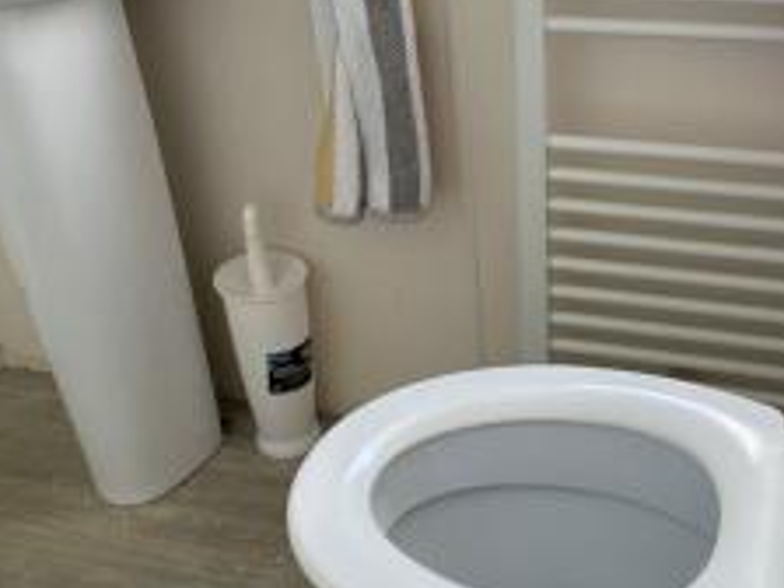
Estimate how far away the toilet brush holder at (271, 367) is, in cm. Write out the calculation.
Edges: (274, 249), (288, 459)
Real span ≈ 31.7 cm
Span in pixels = √((288 - 274)² + (459 - 249)²) = 210 px
Focal length ≈ 1200 px
Distance from the camera = focal length · real span / span in pixels = 1200 · 31.7 / 210 = 181.1 cm
